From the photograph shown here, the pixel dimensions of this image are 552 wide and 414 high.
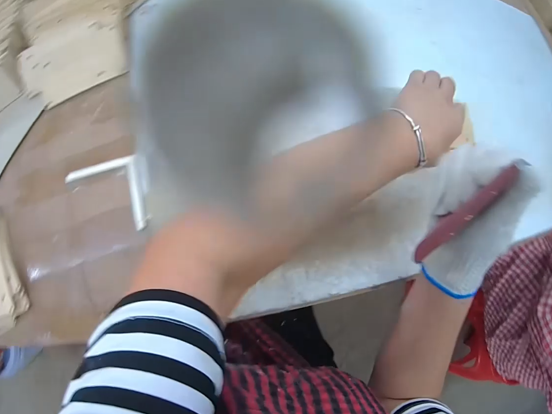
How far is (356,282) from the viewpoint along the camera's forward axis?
0.306m

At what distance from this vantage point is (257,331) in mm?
363

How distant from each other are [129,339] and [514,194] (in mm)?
232

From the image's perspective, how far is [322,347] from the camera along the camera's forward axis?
0.396 meters

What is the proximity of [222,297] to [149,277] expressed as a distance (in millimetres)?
49

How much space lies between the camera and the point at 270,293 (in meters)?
0.296

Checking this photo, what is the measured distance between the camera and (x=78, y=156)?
0.288 meters

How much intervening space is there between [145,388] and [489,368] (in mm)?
884

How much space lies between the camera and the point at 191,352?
0.426 ft

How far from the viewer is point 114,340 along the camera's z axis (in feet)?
0.405

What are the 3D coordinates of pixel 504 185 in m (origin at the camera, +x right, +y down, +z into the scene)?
(0.135, -0.017, 0.143)

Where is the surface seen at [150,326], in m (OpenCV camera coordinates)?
(-0.062, 0.058, 0.133)

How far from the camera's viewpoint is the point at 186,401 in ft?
0.359

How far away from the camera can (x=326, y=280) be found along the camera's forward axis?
0.996 feet

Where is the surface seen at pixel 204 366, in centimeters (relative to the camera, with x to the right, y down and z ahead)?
(-3.5, 7.8, 13.1)
